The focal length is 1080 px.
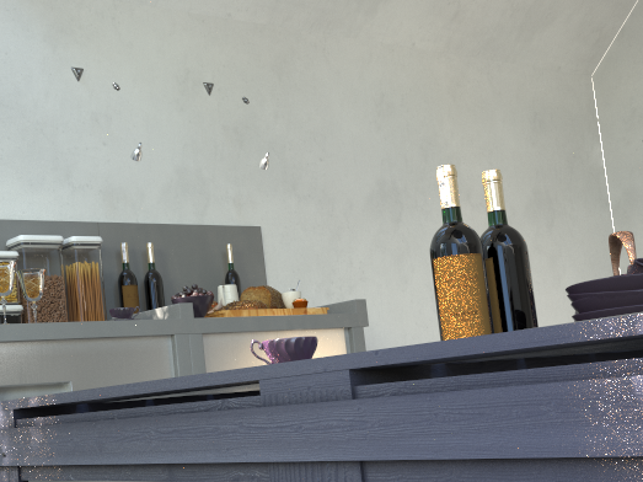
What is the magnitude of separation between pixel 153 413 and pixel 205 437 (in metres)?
0.12

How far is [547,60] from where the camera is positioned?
5.87 metres

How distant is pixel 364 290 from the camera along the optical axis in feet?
15.6

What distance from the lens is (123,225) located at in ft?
13.1

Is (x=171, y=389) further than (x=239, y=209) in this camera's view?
No

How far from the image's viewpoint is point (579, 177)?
592 cm

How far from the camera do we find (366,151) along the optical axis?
194 inches

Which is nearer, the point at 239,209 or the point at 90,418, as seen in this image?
the point at 90,418

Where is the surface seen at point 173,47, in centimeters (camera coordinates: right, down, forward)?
(-59, -78, 433)

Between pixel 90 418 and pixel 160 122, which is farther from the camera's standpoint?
pixel 160 122

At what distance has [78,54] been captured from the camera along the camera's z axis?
4018 millimetres

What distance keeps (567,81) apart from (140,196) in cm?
284

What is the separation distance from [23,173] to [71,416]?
2.61 meters

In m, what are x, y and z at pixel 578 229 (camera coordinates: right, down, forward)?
(1.31, -0.05, 5.84)

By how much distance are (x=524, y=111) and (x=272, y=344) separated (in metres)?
4.39

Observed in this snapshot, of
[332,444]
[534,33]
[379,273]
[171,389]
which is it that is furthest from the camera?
[534,33]

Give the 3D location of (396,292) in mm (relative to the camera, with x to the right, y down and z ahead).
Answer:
(324, 231, 4890)

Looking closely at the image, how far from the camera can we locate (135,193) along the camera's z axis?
4.08 m

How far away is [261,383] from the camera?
3.36 ft

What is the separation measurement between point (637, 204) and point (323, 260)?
2098mm

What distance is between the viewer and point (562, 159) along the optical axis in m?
5.86

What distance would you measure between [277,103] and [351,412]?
3790mm

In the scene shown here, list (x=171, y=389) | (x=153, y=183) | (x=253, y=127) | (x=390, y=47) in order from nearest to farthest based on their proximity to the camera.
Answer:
(x=171, y=389) < (x=153, y=183) < (x=253, y=127) < (x=390, y=47)
